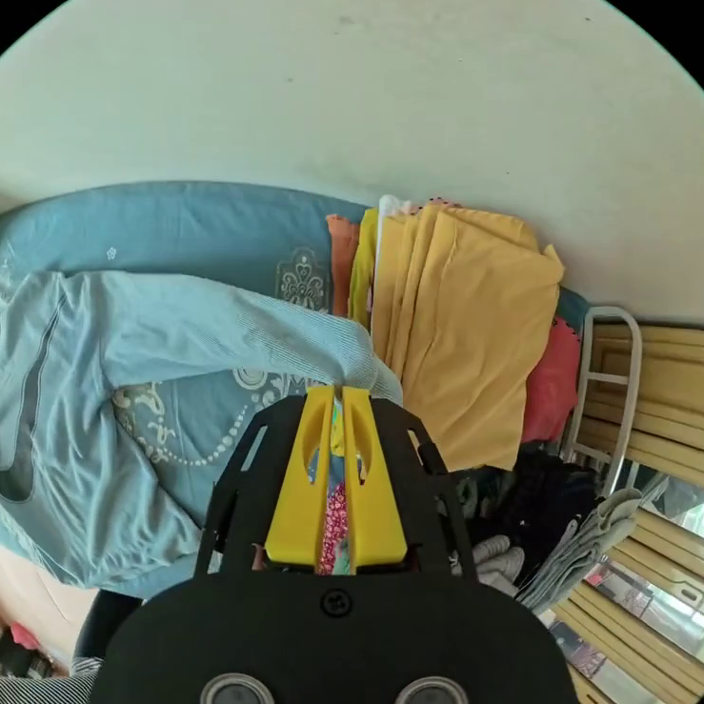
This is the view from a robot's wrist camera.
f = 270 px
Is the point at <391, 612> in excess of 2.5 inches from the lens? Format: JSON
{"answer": false}

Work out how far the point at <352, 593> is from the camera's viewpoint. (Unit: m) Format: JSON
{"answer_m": 0.039}

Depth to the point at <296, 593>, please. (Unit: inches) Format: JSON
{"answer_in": 1.5}

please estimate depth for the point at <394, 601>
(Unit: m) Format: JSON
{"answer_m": 0.037}

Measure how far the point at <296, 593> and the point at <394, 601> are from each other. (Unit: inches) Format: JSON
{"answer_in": 0.8}

